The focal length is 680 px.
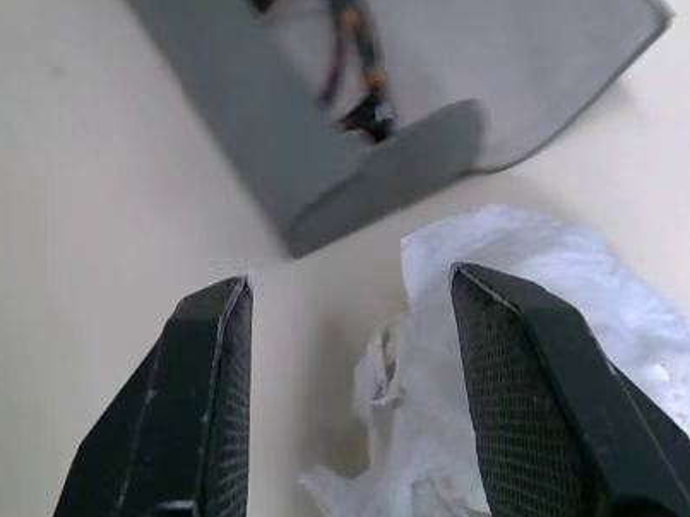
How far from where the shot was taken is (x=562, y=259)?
125mm

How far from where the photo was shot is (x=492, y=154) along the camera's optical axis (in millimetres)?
185

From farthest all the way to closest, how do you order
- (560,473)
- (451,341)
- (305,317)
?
1. (305,317)
2. (451,341)
3. (560,473)

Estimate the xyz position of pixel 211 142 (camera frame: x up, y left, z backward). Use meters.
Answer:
(0.030, 0.035, -0.174)

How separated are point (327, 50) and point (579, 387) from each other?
0.147 metres

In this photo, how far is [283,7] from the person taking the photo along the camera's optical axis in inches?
7.80

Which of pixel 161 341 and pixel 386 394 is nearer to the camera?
pixel 161 341

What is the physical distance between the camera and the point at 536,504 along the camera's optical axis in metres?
0.072

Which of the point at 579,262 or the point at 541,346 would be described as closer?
the point at 541,346

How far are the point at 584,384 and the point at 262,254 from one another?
10.2 cm

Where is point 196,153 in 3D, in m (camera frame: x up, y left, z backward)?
(0.027, 0.038, -0.172)

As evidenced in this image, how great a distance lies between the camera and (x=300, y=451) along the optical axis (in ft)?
0.426

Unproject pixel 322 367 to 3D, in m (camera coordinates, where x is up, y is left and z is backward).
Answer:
(-0.023, 0.005, -0.146)

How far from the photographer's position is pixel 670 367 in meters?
0.125

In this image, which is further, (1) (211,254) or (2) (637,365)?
(1) (211,254)

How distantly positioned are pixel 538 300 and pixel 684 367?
0.200 ft

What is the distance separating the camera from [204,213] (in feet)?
0.535

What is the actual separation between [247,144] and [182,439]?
0.351 ft

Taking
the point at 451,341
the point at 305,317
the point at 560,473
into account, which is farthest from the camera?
the point at 305,317

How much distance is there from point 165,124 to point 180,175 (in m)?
0.017

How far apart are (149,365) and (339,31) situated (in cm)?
14.8

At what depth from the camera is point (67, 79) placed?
174 millimetres

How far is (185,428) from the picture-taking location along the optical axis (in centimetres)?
6.3
